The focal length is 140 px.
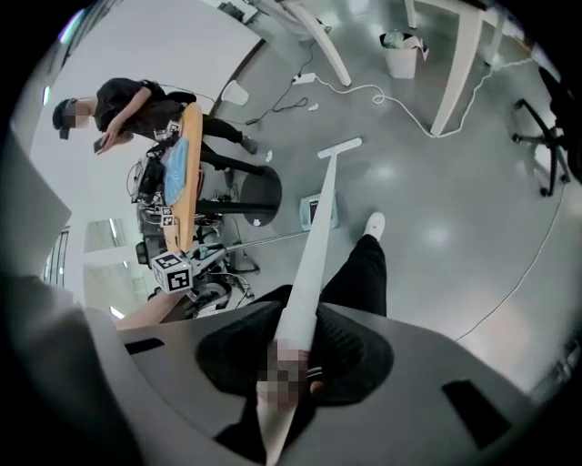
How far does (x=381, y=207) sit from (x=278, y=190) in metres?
0.807

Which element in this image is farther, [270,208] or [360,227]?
[270,208]

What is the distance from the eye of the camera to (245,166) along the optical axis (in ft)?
3.561

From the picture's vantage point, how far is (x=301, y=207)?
38.78 inches

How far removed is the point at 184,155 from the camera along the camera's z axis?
0.408 m

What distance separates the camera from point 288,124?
3.373 feet

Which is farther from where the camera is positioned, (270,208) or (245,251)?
(245,251)

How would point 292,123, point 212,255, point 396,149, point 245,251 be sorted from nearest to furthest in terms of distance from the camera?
point 212,255, point 396,149, point 292,123, point 245,251

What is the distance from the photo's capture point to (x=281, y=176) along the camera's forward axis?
1126mm

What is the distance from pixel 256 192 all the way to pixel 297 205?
504 mm

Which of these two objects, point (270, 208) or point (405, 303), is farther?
point (270, 208)

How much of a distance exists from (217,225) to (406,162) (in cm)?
205.5

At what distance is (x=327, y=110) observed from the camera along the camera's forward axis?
2.710 ft

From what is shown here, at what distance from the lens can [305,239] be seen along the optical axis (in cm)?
105.8

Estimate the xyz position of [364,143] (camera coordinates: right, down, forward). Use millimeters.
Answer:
(459, -577, 736)

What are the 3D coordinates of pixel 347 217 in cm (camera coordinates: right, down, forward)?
(35.8, -10.3, 85.9)

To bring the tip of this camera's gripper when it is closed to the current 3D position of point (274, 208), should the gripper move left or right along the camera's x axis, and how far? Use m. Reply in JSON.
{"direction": "left", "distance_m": 0.160}

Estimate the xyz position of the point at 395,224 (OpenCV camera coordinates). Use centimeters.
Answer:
(60.2, -5.0, 70.1)

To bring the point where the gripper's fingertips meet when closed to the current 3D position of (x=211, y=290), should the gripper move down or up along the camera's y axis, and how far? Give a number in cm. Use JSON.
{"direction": "down", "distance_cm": 43.4}

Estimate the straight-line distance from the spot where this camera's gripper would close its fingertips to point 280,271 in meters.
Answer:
1.174

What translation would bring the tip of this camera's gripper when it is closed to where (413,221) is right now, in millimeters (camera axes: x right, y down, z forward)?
(698, -117, 533)

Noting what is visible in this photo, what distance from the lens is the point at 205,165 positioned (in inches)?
78.99

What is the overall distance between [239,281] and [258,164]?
132.0cm

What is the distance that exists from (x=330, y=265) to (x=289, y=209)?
540 millimetres

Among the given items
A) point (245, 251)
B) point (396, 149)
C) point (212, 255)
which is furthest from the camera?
point (245, 251)

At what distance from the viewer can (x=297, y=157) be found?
102.1 centimetres

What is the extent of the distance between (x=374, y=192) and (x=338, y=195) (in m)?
0.228
